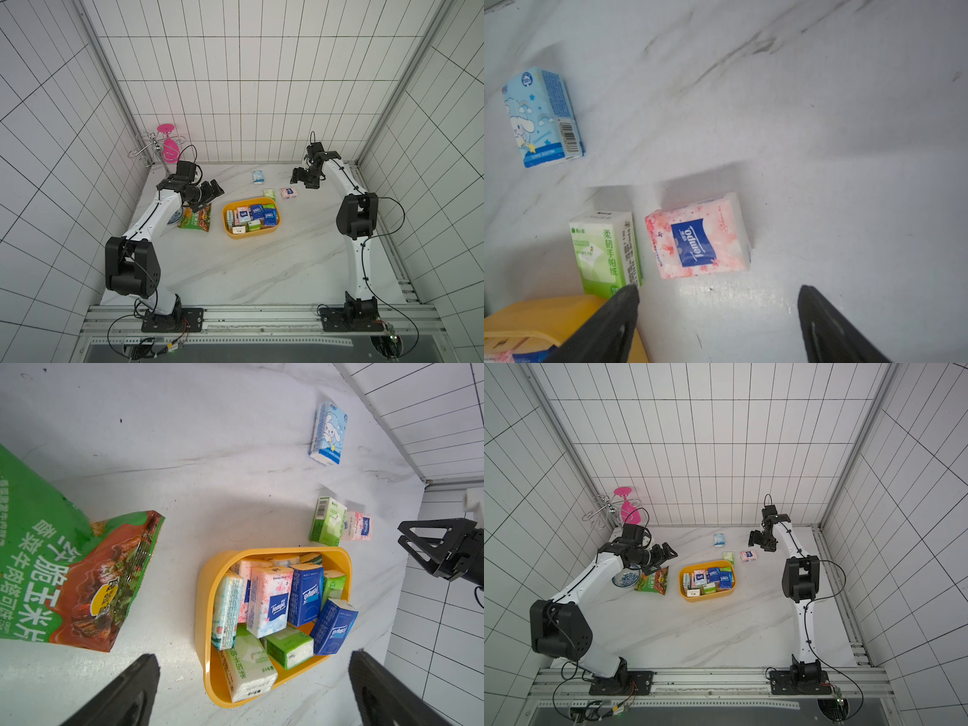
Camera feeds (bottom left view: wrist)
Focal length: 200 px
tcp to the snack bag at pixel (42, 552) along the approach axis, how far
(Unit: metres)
0.043
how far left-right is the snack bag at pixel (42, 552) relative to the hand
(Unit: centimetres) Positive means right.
-12.1
